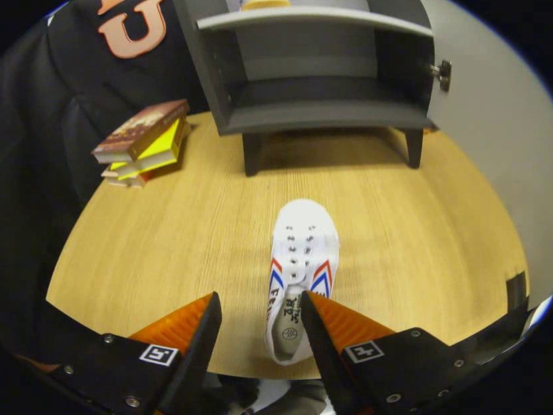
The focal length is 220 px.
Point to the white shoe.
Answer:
[300,272]

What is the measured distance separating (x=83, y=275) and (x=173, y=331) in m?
0.394

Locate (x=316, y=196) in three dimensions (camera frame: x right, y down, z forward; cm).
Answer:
(6.6, -2.1, 35.0)

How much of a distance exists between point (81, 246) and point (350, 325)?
0.529 meters

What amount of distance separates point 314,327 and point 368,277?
173 millimetres

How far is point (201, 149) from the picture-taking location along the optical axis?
49.4 cm

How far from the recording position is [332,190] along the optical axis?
1.164 ft

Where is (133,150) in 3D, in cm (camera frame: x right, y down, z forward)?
(-29.3, -13.6, 36.8)

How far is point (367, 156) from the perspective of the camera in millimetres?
402

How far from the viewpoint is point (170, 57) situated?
47.2 cm

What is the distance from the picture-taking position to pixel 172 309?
0.248m

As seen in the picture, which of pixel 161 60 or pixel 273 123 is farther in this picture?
pixel 161 60

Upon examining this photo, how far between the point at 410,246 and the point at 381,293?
9.0 centimetres

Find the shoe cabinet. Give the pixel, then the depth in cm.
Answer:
[315,65], 42.6 cm

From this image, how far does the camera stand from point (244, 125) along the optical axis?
292 millimetres

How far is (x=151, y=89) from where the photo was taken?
560 millimetres

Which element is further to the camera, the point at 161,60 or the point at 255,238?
the point at 161,60

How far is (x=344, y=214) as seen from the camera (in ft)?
1.042
